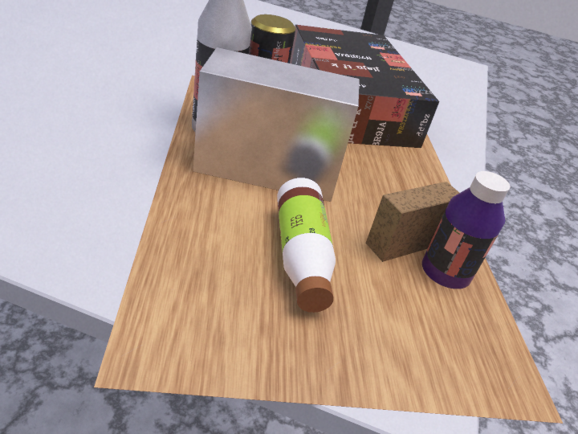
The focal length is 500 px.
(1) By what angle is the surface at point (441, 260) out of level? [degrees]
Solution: 90 degrees.
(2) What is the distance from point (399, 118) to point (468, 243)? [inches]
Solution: 10.2 in.
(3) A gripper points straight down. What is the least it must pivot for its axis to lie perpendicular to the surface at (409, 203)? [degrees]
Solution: 0 degrees.
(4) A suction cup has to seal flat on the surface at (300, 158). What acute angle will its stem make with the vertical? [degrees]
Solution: 90 degrees.
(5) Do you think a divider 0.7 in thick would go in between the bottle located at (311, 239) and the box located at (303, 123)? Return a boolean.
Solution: True
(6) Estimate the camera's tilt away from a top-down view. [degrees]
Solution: 52 degrees.
